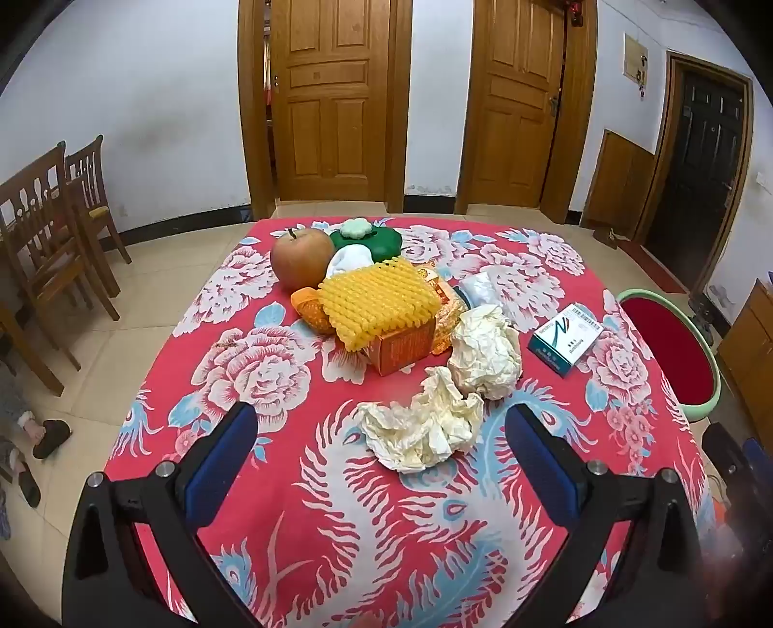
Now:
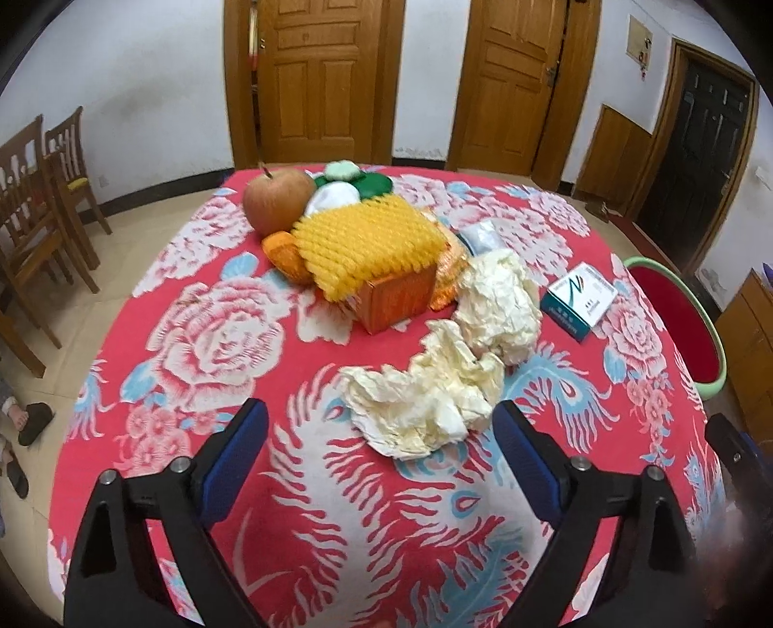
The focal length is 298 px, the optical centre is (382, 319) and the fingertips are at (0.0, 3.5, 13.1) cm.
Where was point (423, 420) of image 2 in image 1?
[420, 443]
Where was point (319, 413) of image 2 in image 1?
[340, 438]
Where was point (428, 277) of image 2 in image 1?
[427, 329]
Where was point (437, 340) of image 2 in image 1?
[433, 382]
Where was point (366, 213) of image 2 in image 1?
[377, 276]
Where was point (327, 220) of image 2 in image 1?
[345, 282]
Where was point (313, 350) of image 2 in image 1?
[335, 388]
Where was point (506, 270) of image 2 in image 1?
[490, 323]
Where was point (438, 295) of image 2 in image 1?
[438, 343]
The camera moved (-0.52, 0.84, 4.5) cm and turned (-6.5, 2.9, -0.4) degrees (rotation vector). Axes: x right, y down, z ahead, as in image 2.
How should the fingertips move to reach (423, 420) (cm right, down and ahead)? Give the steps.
Same point in image 1: (420, 443)
Lens distortion: small
Without the rotation = (420, 443) rotated by (6.5, -2.9, 0.4) degrees = (403, 405)
Shift in x = 403 - 423 = -20 px
Pixels from centre = 403 - 382 = 21 px
Depth = (focal length * move right - pixels from centre * move ahead) / shift = (298 * (-0.52) - 21 * 4.5) / (-20) = (-154.96 - 94.5) / (-20) = -249.46 / (-20) = 12.5 cm
Right of the camera ~ 1.8 cm
Down from the camera ~ 4.4 cm
Offset = (right, down, depth) - fingertips = (1.8, 4.4, 12.5) - (0.0, 3.5, 13.1) = (1.8, 0.9, -0.6) cm
Between the fingers? yes
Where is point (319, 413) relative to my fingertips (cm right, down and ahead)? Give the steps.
Same point in image 1: (340, 438)
Lens distortion: too large to triangulate
Depth by eye ~ 15.3 cm
Right of the camera ~ -3.5 cm
Down from the camera ~ 5.1 cm
Offset = (right, down, depth) - fingertips = (-3.5, 5.1, 15.3) - (0.0, 3.5, 13.1) = (-3.5, 1.6, 2.2) cm
Between the fingers? no
